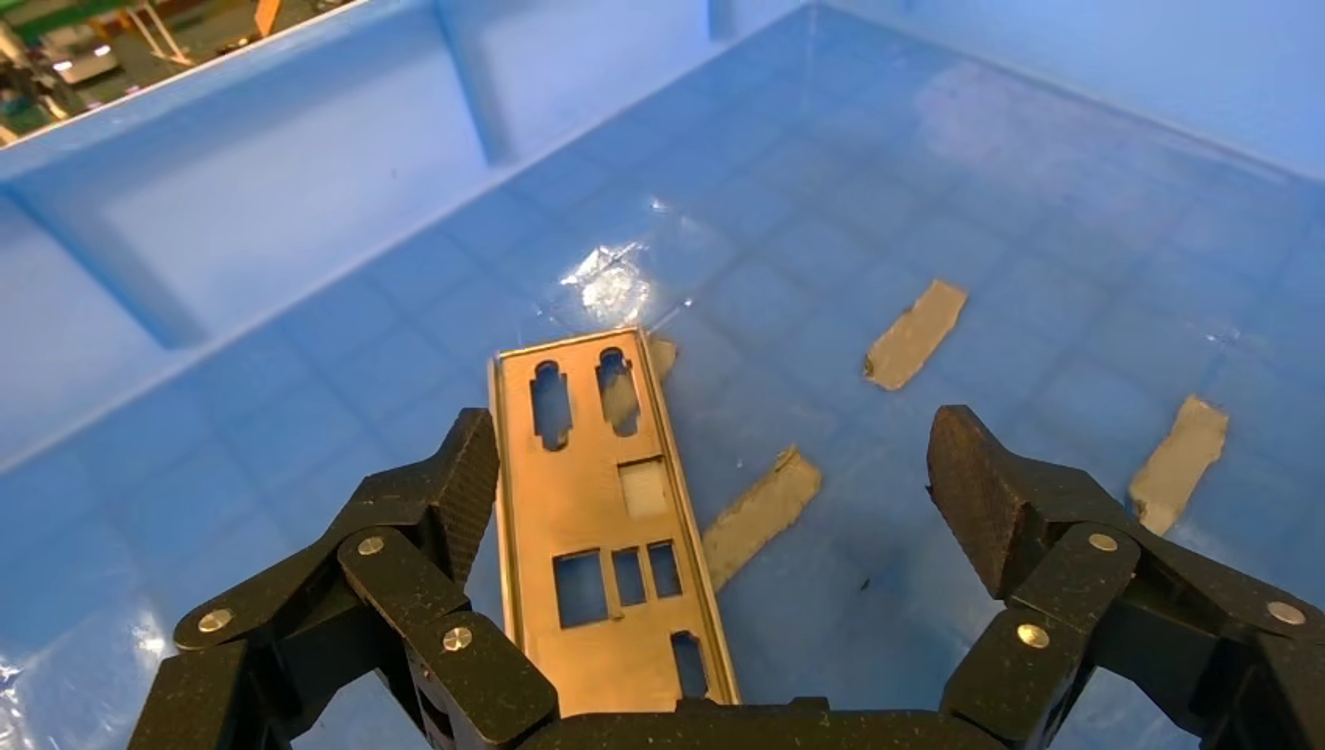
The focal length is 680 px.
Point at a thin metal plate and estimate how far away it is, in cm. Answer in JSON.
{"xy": [605, 660], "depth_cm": 15.3}
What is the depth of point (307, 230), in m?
0.225
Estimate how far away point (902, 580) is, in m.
0.162
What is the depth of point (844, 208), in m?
0.245
